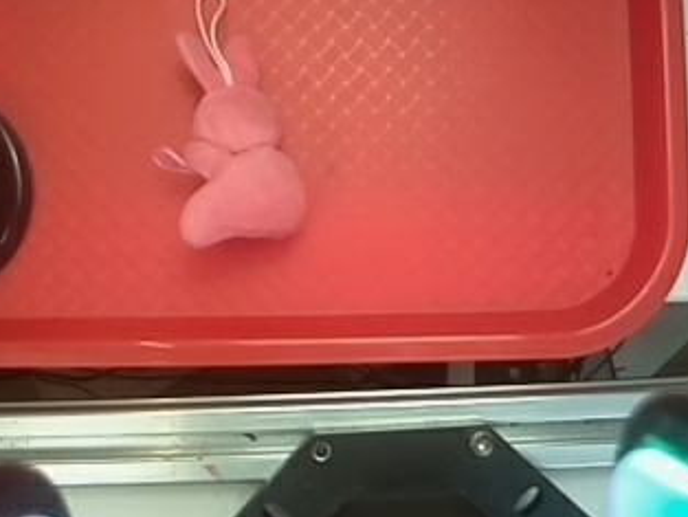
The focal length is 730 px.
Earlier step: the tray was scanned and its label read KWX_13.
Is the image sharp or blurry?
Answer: Blurry
So how far is the red tray @ [563, 218] from pixel [69, 265] (cm)?
Answer: 20.3 centimeters
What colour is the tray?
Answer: Red
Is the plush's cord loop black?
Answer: No, the cord loop is white or cream-coloured.
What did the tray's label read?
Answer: The tray's label read KWX_13.
